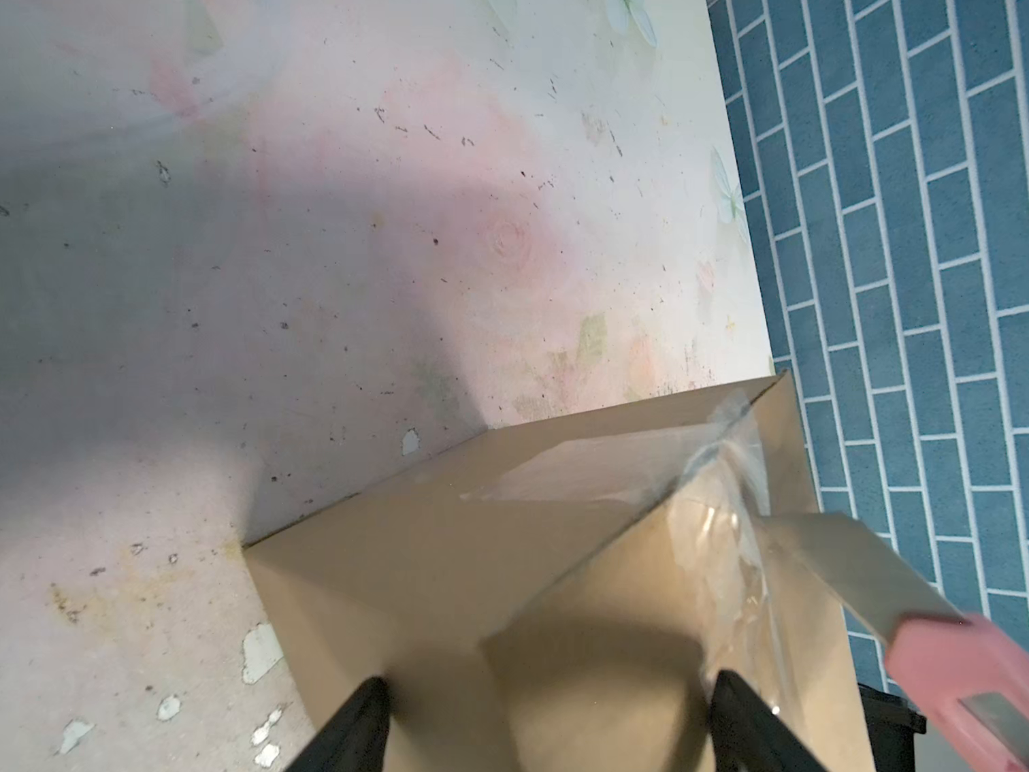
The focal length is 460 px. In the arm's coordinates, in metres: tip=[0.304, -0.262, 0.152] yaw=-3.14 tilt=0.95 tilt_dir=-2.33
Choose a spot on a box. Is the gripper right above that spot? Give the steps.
Box: at (547, 579)
Spot straight below the gripper: (541, 695)
Gap right in the image ≈ -0.013 m
Gap up in the image ≈ 0.024 m
Image right, in the arm's axes = (cos(yaw), sin(yaw)) = (cos(-3.14), sin(-3.14)) = (-1.000, -0.002)
Image up, in the arm's axes = (-sin(yaw), cos(yaw)) = (0.002, -1.000)
Move = gap right × image right + gap up × image up = -0.013 × (-1.000, -0.002) + 0.024 × (0.002, -1.000) = (0.013, -0.024) m
New position = tip + move = (0.304, -0.262) + (0.013, -0.024) = (0.317, -0.286) m
Length of the move = √(0.013² + (-0.024)²) = 0.027 m
Lined up (within 0.02 m)? 0.027 ≥ 0.02, so no
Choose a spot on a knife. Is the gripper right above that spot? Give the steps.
Knife: at (987, 687)
Spot straight below the gripper: (541, 695)
Gap right in the image ≈ 0.063 m
Gap up in the image ≈ 0.002 m
Image right, in the arm's axes = (cos(yaw), sin(yaw)) = (cos(-3.14), sin(-3.14)) = (-1.000, -0.002)
Image up, in the arm's axes = (-sin(yaw), cos(yaw)) = (0.002, -1.000)
Move = gap right × image right + gap up × image up = 0.063 × (-1.000, -0.002) + 0.002 × (0.002, -1.000) = (-0.063, -0.002) m
New position = tip + move = (0.304, -0.262) + (-0.063, -0.002) = (0.241, -0.264) m
Length of the move = √((-0.063)² + (-0.002)²) = 0.063 m
Lined up (within 0.02 m)? 0.063 ≥ 0.02, so no
